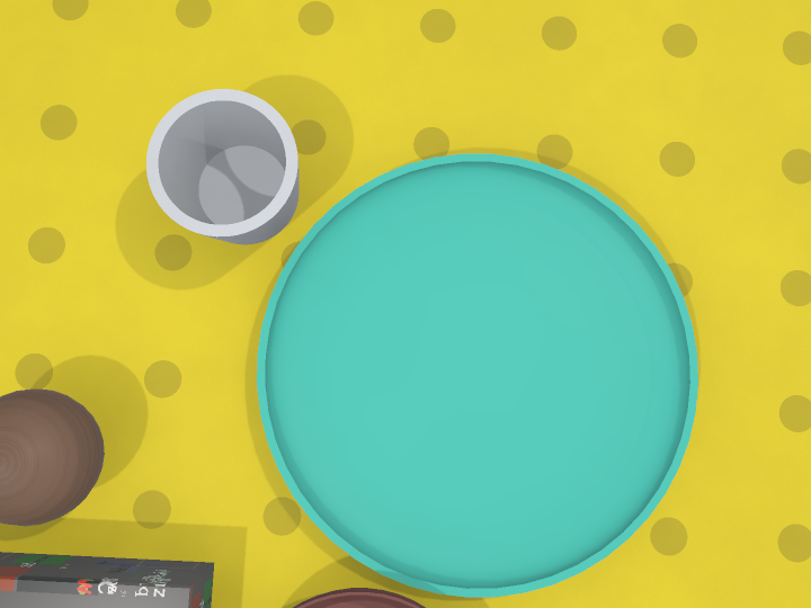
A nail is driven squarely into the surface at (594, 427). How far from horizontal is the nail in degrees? 90
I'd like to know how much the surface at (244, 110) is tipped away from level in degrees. 84
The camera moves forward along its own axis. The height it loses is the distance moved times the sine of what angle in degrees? 85
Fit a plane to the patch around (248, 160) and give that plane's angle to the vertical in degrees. 90
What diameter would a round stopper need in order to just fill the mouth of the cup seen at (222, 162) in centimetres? 5.2
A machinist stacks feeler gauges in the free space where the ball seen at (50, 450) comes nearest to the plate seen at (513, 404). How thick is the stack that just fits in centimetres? 6.8
